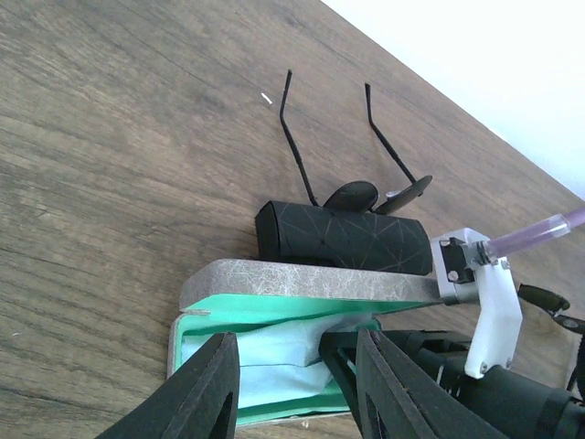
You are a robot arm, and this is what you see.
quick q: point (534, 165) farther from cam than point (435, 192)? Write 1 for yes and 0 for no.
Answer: 1
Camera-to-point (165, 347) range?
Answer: 21.4 cm
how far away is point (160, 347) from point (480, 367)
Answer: 17.6 cm
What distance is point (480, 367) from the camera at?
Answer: 17.5 cm
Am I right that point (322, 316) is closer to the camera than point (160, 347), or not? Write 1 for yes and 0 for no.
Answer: 0
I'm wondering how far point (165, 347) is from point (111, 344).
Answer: 3.0 cm
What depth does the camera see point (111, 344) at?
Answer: 20.0 cm
